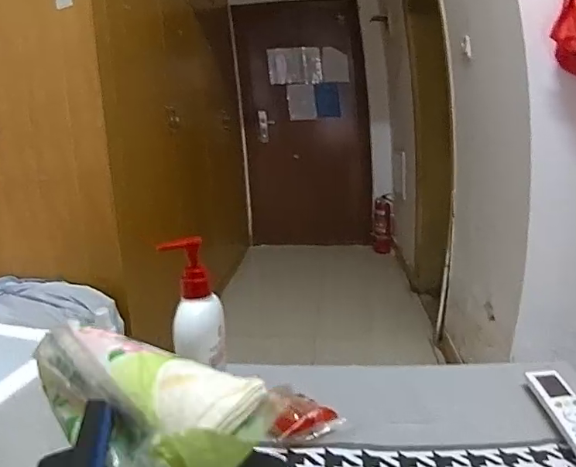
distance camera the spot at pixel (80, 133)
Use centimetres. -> 140.1 cm.
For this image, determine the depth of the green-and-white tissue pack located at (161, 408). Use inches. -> 3.9 in, roughly.
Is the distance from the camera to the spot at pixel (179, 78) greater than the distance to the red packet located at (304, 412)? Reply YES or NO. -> YES
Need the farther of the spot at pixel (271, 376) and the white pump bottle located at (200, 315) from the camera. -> The spot at pixel (271, 376) is further.
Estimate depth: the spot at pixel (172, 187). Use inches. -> The depth is 80.7 in.
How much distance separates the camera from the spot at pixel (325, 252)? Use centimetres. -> Maybe 383.2 cm.
